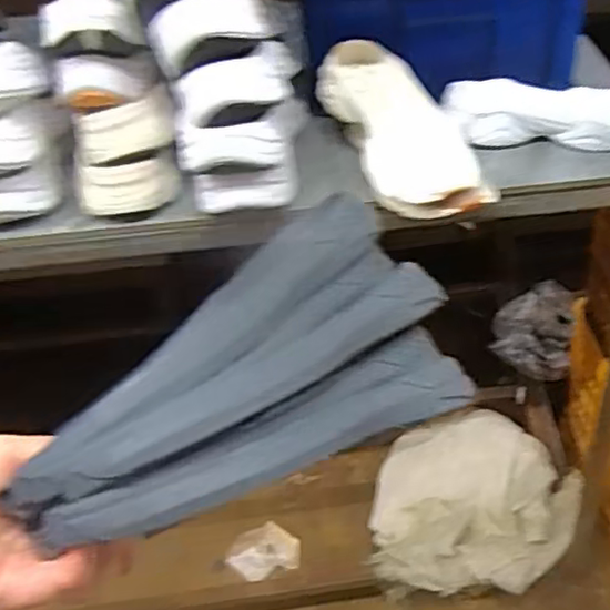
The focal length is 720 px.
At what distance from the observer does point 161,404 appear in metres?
0.370

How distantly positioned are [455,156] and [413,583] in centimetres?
83.0

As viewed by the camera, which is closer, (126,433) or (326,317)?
(126,433)

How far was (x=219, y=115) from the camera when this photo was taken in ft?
2.176

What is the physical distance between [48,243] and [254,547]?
943mm

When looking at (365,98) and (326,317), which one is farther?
(365,98)

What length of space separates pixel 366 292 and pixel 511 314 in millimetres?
1142

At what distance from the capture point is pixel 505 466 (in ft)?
4.742

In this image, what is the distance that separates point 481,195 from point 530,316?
0.927 metres

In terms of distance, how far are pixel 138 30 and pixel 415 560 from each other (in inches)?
40.21

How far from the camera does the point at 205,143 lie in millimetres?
672

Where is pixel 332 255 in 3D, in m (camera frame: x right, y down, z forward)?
(0.019, -0.033, 0.470)

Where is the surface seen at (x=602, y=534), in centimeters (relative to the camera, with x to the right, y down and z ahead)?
(58.0, 44.4, 135.0)

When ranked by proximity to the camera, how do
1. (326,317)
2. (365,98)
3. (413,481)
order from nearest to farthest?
(326,317), (365,98), (413,481)

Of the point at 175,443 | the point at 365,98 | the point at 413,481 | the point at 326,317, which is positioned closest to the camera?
the point at 175,443

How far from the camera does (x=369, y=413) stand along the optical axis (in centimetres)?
43.4

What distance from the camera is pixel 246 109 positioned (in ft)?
2.168

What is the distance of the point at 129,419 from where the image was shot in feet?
1.196

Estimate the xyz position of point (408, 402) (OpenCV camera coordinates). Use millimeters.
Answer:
(67, 61, 456)

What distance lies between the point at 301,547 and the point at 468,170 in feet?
3.283

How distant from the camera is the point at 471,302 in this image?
165.0 cm

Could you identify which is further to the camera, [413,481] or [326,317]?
[413,481]

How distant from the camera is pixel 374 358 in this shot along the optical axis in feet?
1.543
